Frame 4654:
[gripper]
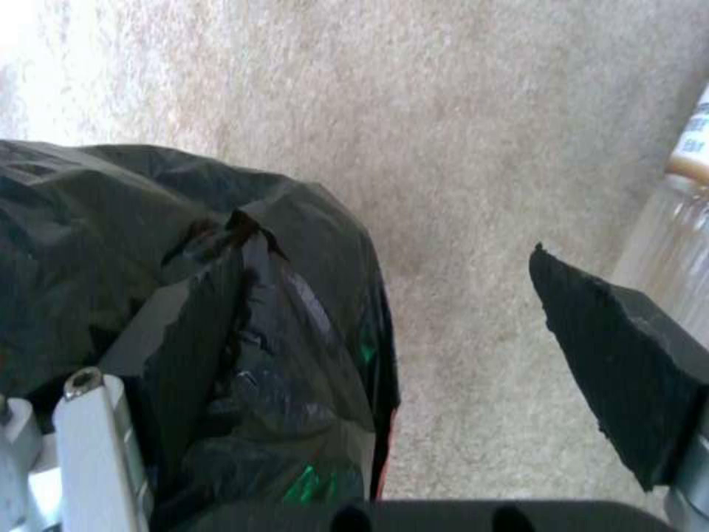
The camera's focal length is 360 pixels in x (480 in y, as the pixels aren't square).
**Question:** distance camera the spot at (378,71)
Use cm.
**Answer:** ~31 centimeters.

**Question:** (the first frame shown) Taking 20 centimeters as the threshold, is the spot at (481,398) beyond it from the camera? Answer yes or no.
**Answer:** Yes.

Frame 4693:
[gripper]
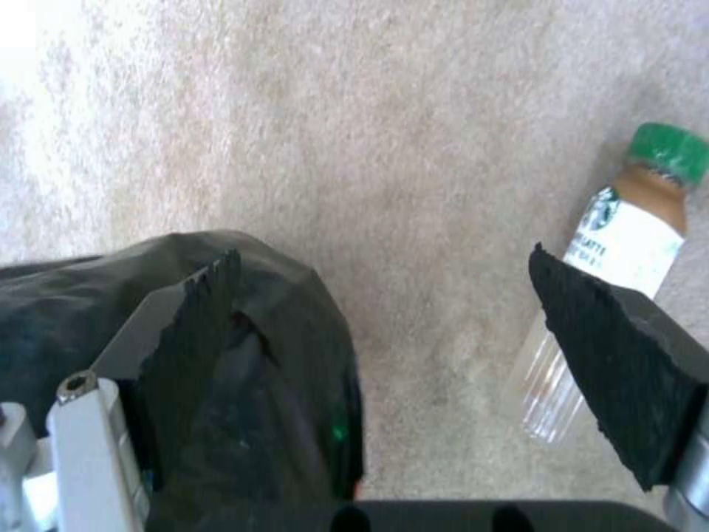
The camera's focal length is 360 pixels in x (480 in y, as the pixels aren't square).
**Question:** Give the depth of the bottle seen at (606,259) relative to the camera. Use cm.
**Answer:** ~22 centimeters.

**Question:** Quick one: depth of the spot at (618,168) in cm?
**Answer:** ~26 centimeters.

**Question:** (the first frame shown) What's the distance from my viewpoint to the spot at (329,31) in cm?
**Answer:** ~33 centimeters.

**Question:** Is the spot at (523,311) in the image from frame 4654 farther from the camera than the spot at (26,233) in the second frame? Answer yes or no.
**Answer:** No.

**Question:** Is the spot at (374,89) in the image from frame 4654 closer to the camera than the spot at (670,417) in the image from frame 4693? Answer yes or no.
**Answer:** No.

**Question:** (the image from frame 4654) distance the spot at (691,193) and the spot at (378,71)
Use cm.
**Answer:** ~22 centimeters.

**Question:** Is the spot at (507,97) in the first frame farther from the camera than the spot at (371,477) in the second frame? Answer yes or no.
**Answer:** No.

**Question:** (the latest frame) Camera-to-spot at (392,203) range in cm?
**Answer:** ~34 centimeters.

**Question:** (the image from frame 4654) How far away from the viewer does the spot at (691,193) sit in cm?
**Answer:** ~20 centimeters.

